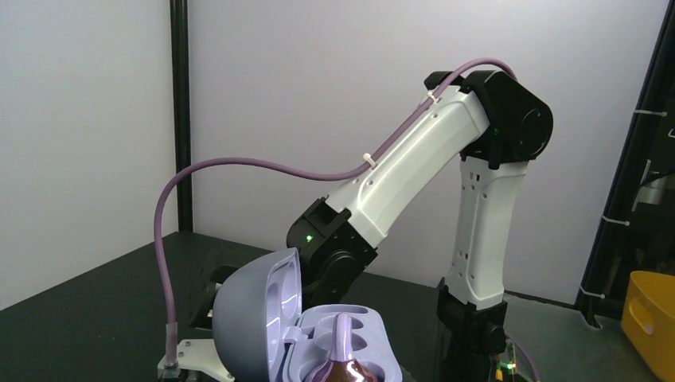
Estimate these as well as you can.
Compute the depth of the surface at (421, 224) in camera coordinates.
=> 79.4 cm from the camera.
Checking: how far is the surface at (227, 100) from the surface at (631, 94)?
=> Around 84.2 cm, point to point.
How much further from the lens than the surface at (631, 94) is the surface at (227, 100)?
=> Just about 24.6 cm.
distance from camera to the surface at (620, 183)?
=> Close to 64.0 cm.
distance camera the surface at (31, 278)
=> The depth is 62.7 cm.
